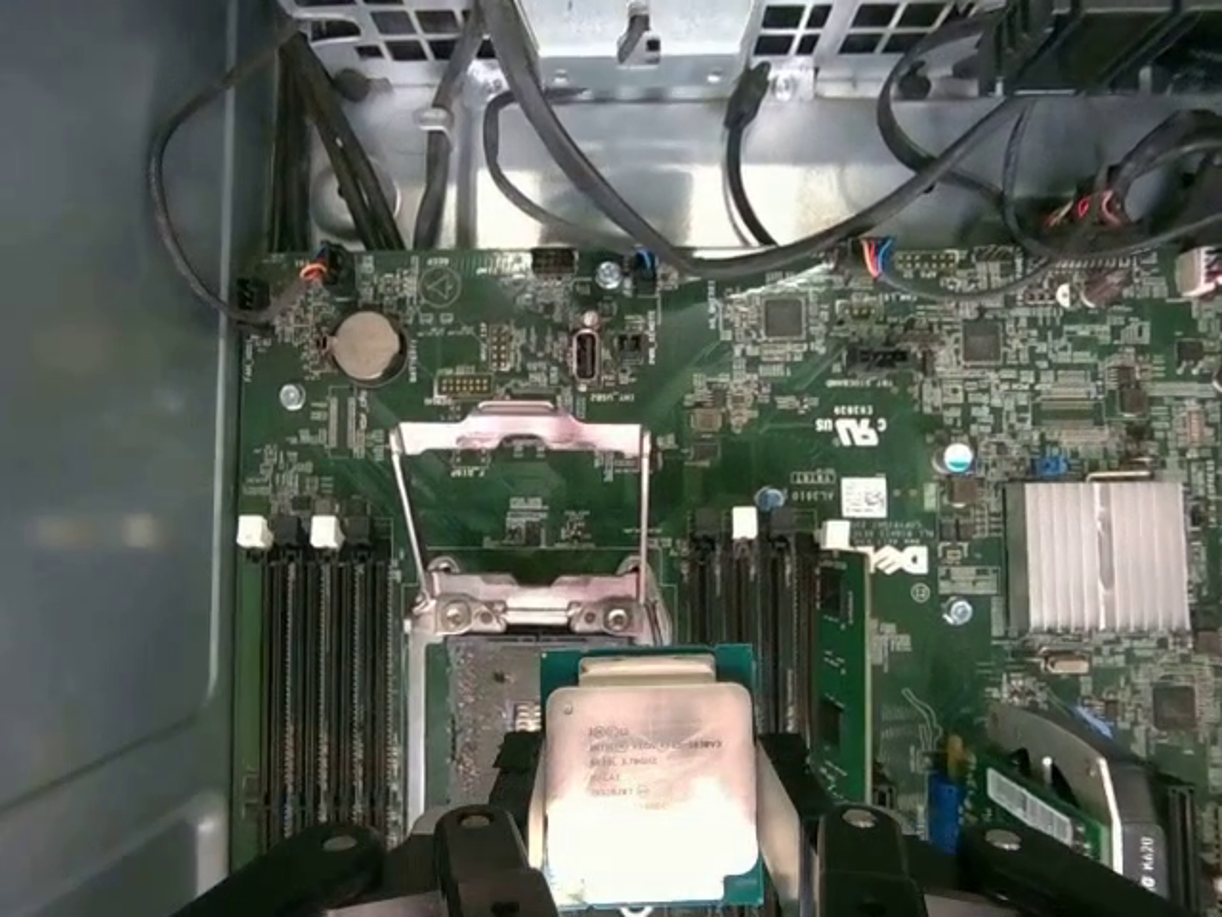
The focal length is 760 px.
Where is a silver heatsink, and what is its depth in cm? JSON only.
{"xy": [1096, 549], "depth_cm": 20.6}
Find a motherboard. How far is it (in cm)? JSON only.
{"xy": [944, 507], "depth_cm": 21.9}
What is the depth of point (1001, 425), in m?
0.220
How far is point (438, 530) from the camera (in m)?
0.222
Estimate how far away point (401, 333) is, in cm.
22.4
